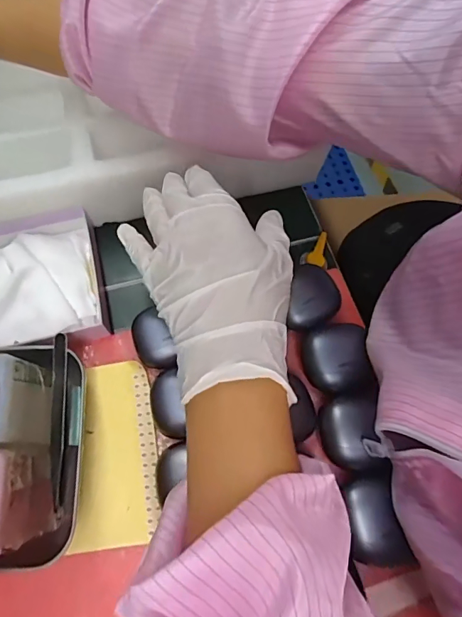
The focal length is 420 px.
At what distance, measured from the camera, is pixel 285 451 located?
0.203 metres

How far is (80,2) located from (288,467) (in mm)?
297

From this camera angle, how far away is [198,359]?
0.211 metres

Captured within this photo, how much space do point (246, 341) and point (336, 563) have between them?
90 mm

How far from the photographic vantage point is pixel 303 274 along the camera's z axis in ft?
1.188

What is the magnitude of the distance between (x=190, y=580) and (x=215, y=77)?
0.249m

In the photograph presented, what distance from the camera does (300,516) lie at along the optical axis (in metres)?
0.186

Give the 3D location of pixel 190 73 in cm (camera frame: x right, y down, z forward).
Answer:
(-2.6, -15.1, 24.9)

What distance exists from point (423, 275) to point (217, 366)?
14.2cm

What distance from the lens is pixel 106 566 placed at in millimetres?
311

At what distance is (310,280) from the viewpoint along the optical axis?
36.1cm

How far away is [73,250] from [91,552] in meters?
0.231

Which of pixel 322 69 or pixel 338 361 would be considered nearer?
pixel 322 69

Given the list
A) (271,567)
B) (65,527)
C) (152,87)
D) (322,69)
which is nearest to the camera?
(271,567)

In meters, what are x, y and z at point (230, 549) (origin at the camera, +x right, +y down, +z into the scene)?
(-0.002, 0.087, 0.173)

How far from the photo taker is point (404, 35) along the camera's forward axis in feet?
0.654

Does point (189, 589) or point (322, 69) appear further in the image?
point (322, 69)

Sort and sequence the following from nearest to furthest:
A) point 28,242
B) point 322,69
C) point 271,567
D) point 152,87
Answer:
point 271,567 → point 322,69 → point 152,87 → point 28,242

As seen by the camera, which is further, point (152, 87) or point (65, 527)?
point (65, 527)

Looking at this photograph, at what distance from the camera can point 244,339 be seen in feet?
0.696

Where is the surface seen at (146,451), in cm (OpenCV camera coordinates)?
(-6.6, 10.3, 32.8)

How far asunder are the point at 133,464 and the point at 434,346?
0.223 meters

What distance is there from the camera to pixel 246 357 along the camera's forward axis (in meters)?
0.209
